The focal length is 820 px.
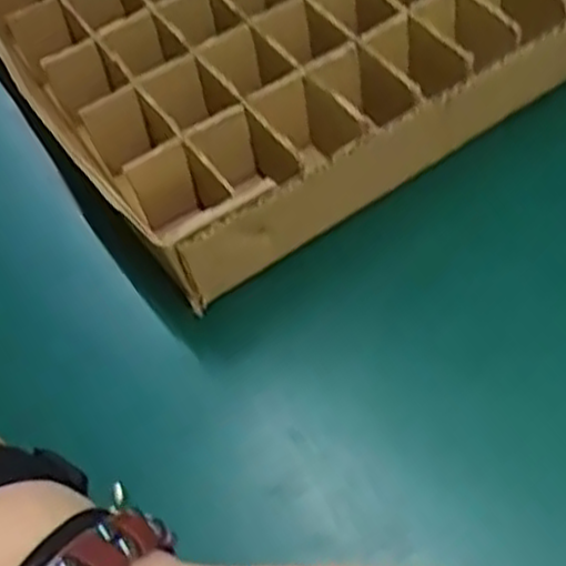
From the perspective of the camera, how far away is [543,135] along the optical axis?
0.36 m

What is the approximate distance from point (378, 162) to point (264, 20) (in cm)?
8.7

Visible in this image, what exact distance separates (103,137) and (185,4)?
7.6cm

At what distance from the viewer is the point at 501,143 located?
35.7 cm

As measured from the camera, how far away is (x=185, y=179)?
32.7 centimetres

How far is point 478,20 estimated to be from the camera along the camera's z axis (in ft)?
1.19

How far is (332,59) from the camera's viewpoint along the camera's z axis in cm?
32.7

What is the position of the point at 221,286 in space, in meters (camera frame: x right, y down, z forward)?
(-0.023, 0.001, 0.319)

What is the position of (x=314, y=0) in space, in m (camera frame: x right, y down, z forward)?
(0.014, -0.121, 0.348)

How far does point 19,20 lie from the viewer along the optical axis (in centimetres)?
37.7

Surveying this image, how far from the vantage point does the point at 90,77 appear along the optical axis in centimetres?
37.7

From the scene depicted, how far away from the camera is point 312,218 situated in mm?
319

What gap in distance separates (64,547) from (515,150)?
25.5cm

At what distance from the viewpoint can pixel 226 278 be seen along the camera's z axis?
0.32 metres

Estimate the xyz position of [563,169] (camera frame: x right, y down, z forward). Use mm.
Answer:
(131, -53, 371)
